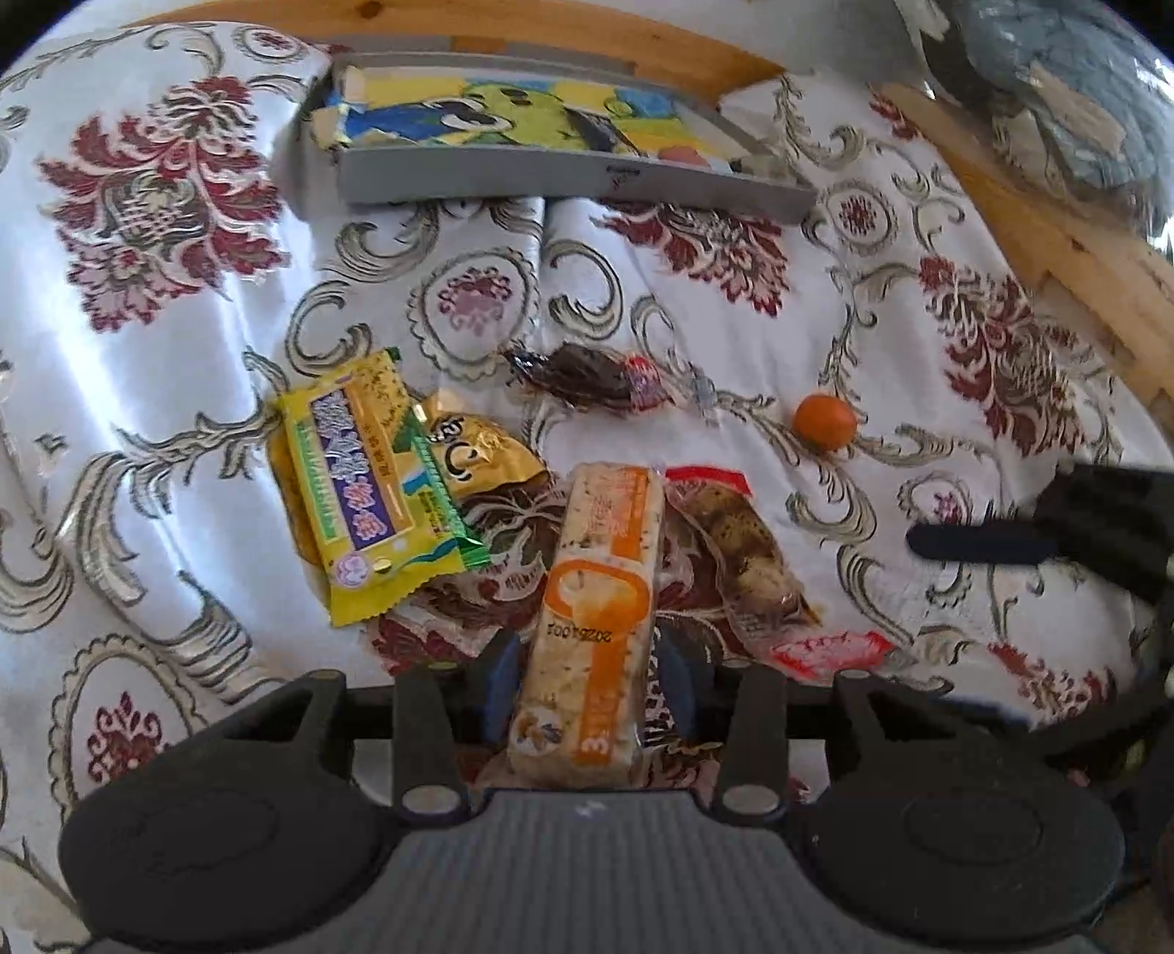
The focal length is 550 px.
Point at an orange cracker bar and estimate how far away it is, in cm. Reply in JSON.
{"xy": [596, 607], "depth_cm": 14.2}
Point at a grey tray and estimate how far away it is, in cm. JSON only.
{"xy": [565, 180], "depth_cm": 28.4}
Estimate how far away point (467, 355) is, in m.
0.23
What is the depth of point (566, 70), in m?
0.41
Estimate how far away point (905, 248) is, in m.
0.35
